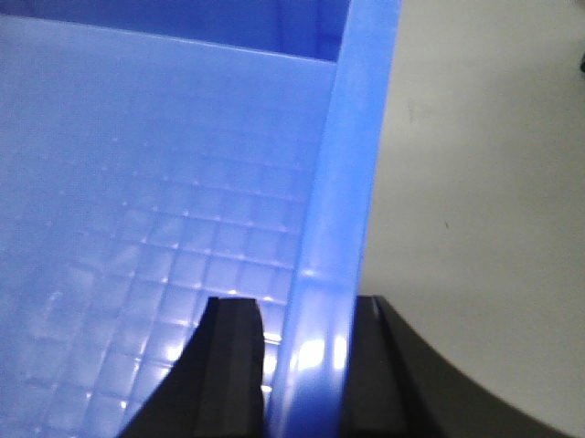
Along the camera's viewing axis, pixel x=114, y=335 is twenty-four centimetres out.
Along the camera's viewing axis, pixel x=218, y=263 is twenty-seven centimetres out.
Along the camera's viewing axis, pixel x=182, y=58 is thirty-two centimetres out.
Along the camera's viewing axis, pixel x=376, y=312 is eleven centimetres out.
Along the camera's viewing axis, pixel x=195, y=335 is ten centimetres out.
Along the camera's viewing axis, pixel x=464, y=423 is six centimetres out.
